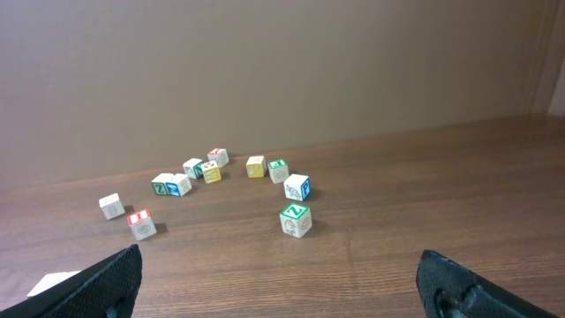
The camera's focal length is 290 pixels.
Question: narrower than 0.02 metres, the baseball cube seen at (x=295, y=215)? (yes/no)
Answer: No.

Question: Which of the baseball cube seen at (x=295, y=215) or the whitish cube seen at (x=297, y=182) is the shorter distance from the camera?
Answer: The baseball cube.

